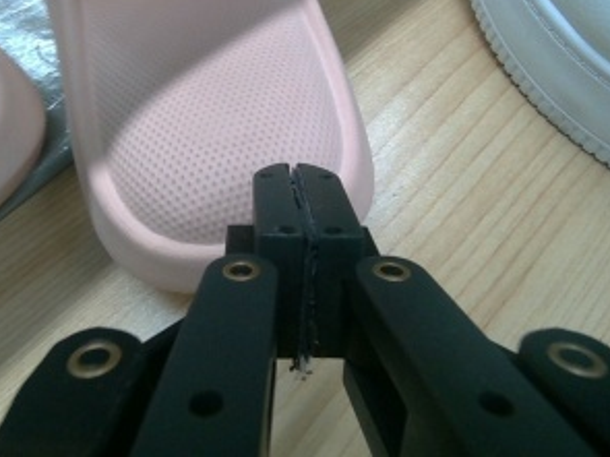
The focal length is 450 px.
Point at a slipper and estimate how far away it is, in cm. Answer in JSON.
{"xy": [209, 96], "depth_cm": 11.9}
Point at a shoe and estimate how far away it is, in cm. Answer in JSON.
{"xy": [590, 23], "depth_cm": 14.5}
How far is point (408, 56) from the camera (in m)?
0.18
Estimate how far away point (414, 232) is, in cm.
15.3
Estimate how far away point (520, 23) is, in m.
0.17
